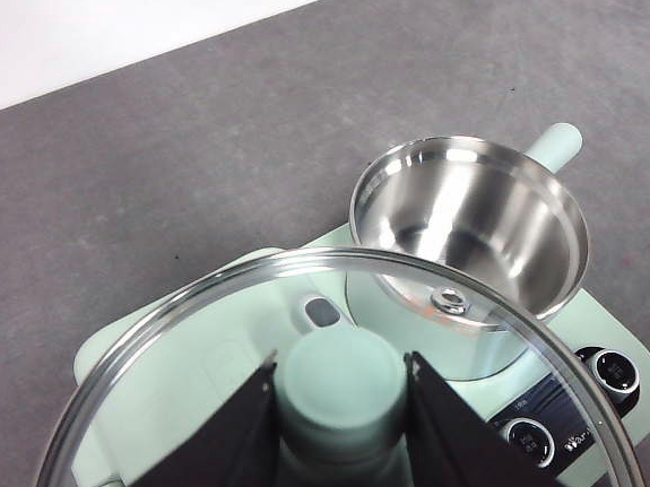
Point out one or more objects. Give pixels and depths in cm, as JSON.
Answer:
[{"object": "open mint-green steel-rimmed pot", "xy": [469, 233], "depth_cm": 39.4}]

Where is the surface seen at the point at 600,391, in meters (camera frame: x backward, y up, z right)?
(-0.146, -0.043, 0.080)

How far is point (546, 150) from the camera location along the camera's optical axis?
1.310 ft

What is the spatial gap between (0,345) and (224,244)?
19.7cm

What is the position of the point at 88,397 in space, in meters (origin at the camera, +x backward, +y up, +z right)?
(-0.150, -0.044, -0.068)

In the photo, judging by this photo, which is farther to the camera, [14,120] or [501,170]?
[14,120]

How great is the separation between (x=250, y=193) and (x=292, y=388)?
0.436 m

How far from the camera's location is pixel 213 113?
0.593m

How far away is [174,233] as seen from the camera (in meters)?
0.495

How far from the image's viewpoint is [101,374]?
0.154 m

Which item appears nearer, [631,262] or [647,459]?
[647,459]

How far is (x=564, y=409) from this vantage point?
1.130 ft

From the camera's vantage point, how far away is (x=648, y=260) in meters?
0.492

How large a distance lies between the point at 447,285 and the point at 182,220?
372 millimetres

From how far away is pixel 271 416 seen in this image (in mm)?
99

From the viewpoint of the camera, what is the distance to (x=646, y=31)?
71.4 cm

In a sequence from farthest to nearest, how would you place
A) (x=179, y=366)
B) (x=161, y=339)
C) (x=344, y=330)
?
(x=179, y=366) > (x=161, y=339) > (x=344, y=330)

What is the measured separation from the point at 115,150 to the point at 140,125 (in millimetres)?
43
